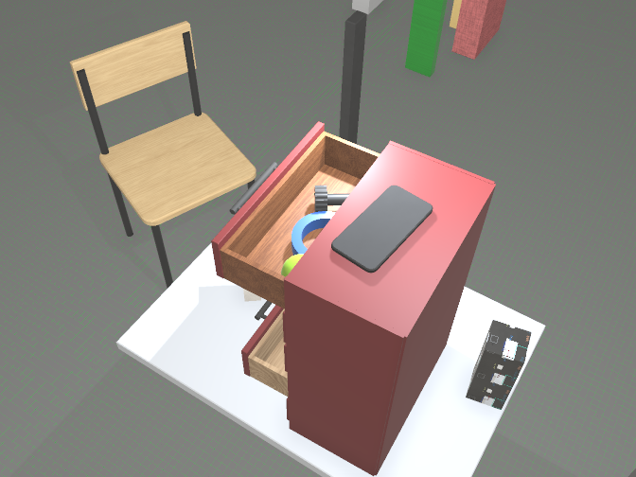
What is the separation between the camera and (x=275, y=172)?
3.537 feet

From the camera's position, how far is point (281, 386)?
1218mm

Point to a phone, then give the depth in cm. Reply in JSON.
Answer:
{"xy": [381, 228], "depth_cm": 98.5}

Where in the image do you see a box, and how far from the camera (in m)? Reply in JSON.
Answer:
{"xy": [498, 364], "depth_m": 1.226}

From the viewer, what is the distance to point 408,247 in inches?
38.35

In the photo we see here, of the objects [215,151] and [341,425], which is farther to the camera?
[215,151]

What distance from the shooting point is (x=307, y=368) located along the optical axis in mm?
1085

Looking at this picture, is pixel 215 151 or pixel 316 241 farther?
pixel 215 151

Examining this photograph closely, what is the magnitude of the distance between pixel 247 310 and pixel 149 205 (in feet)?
3.219

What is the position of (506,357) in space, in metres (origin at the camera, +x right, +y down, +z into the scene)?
(0.332, 0.209, 1.199)

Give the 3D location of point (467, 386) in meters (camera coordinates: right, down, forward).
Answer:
(0.298, 0.296, 1.366)

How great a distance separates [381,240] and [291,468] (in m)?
1.461

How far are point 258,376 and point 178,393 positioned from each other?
1.237 metres

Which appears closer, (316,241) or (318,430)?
(316,241)

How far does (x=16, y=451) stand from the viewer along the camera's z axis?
2239 mm

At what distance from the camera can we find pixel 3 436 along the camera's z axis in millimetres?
2271

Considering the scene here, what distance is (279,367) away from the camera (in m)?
1.269

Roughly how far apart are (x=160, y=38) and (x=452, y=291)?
5.214 feet

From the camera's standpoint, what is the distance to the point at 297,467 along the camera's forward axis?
2221mm
